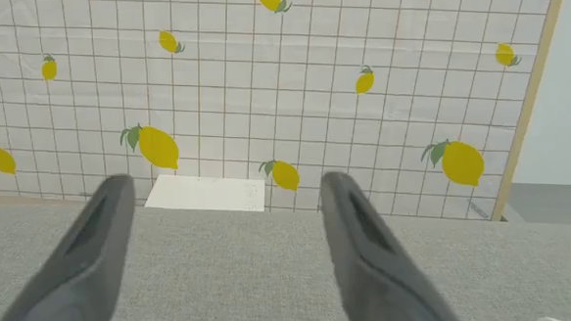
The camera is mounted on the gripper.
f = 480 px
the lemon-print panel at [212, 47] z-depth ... 87.9 cm
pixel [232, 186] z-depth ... 96.7 cm
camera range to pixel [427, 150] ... 98.4 cm
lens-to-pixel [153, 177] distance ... 98.9 cm
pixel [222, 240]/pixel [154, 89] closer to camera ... Pixel [222, 240]
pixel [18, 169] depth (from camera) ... 97.0 cm
